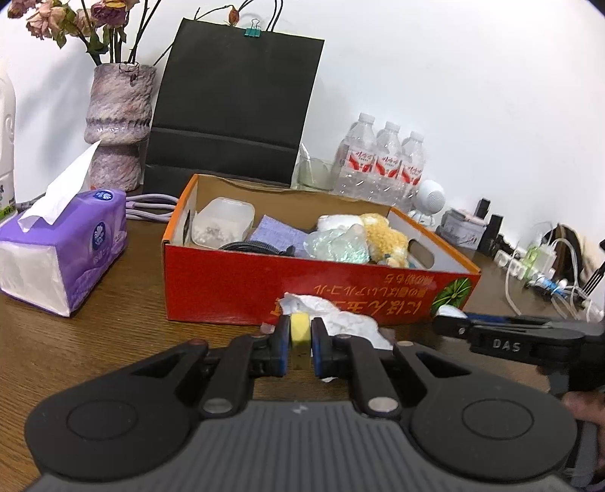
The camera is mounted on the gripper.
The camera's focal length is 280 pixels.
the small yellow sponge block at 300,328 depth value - 4.9 inches.
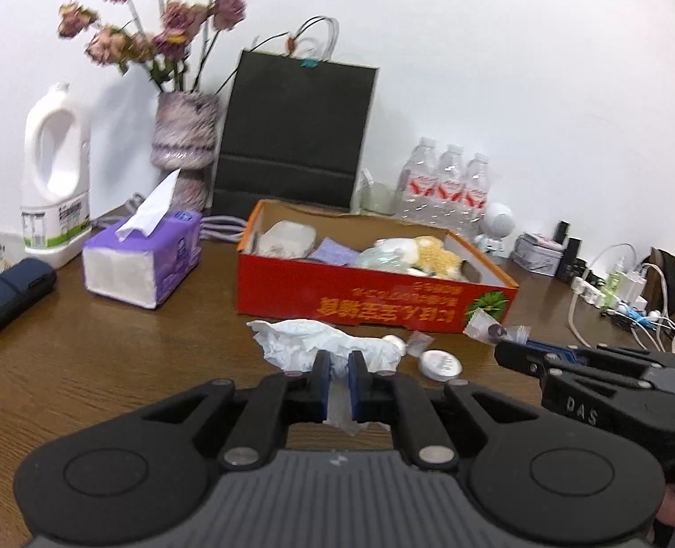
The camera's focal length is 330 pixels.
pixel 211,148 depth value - 22.3 inches.
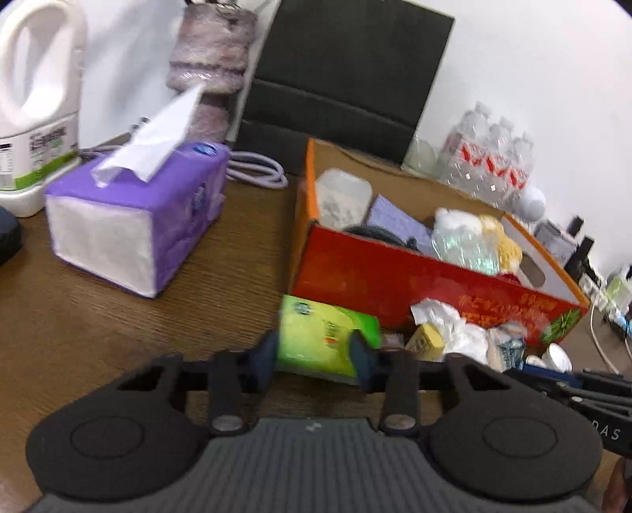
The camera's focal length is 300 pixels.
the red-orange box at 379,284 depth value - 7.2 inches.
